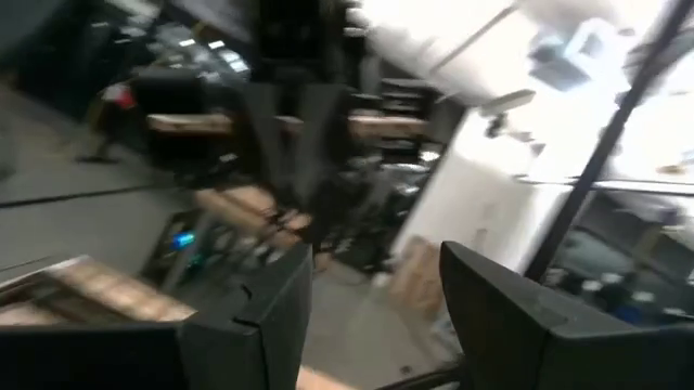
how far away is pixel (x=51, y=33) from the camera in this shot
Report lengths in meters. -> Approximately 4.13m.
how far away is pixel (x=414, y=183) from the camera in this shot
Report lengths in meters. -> Approximately 4.60m.
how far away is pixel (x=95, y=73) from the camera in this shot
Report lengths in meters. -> Approximately 4.20m.
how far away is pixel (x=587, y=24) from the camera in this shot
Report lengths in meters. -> Approximately 2.50m.
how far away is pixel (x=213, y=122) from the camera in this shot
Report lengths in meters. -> Approximately 0.22m.
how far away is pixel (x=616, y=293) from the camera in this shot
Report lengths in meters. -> Approximately 3.82m.
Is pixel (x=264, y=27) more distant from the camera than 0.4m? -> No.
